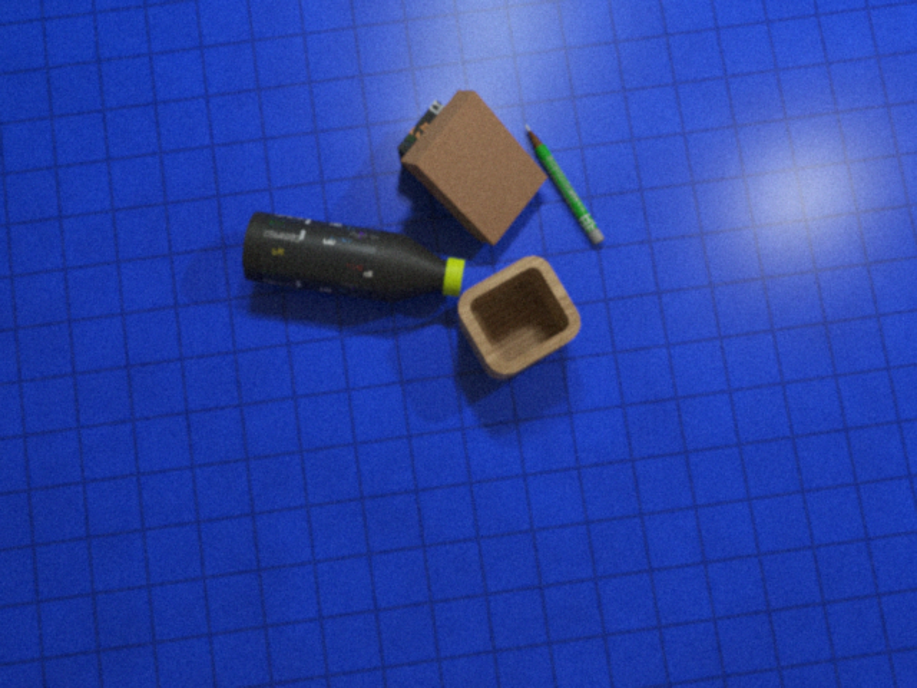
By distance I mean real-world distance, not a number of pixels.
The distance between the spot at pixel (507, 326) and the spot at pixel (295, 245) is 0.183 m.
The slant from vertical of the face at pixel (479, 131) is 52°.
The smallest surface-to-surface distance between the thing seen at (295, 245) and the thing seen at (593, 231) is 0.105 m.
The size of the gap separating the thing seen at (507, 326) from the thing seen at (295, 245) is 0.005 m.
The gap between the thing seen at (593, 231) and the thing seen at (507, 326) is 0.053 m.
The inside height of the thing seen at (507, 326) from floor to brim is 0.055 m.
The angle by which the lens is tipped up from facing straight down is 6°.
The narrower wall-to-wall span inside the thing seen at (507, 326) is 0.055 m.
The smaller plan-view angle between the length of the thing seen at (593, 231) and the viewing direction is 32°.
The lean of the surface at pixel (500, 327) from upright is 90°.
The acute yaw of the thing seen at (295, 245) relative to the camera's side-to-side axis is 9°.
